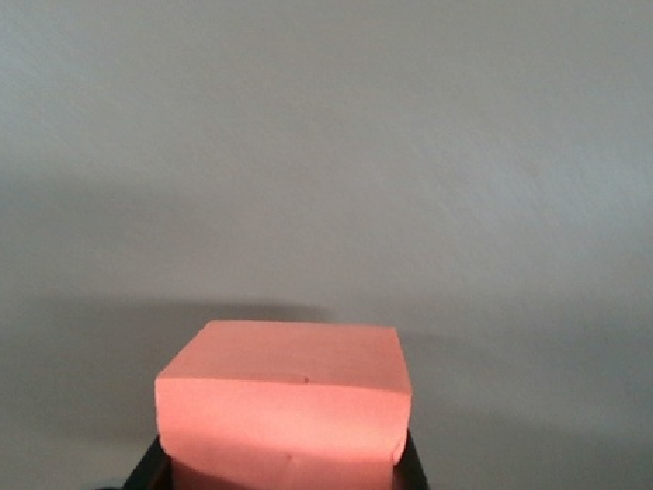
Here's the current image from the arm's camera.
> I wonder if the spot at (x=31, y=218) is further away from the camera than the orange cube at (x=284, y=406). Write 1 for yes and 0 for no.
1
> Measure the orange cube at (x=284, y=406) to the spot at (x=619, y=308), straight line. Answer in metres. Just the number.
0.178
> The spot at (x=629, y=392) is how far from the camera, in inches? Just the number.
9.5
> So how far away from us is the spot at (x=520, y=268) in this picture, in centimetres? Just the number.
23.3
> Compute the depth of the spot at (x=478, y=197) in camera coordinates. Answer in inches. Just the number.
9.0
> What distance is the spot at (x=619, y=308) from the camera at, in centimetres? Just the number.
23.8
